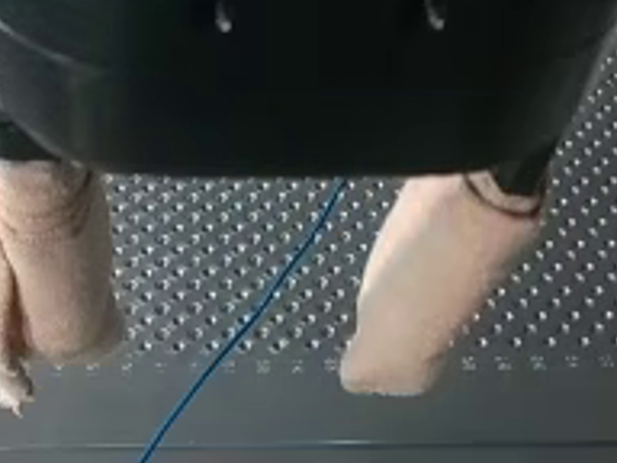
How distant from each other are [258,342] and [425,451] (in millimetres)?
118

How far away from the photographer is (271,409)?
1.823 feet

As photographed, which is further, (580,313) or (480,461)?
(580,313)

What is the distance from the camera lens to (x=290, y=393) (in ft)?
1.852

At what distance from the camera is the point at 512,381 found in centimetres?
58.7

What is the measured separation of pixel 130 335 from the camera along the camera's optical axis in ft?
1.920

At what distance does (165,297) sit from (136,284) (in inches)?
0.85

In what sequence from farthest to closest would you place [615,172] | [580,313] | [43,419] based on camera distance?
1. [615,172]
2. [580,313]
3. [43,419]

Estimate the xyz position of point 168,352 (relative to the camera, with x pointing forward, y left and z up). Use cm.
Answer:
(57.8, 8.3, -7.2)

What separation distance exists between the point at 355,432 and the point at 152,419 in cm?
11.4

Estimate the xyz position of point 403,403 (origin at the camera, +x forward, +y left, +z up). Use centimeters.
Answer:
(56.8, -5.4, -9.9)

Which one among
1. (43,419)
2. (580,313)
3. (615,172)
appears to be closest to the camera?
(43,419)

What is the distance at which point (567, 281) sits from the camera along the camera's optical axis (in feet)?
2.123

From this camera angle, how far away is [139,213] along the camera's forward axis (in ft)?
2.151

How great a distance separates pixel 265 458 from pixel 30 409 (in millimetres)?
136

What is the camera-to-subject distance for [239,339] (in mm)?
575

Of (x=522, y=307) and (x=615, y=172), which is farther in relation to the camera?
(x=615, y=172)

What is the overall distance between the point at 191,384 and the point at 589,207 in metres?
0.310

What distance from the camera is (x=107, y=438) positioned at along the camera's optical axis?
531mm

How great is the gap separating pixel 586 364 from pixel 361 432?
14.6 cm

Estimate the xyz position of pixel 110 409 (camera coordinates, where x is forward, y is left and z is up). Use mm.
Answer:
(545, 112, -102)

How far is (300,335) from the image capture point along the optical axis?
59.7 cm

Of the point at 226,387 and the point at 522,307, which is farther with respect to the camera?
the point at 522,307
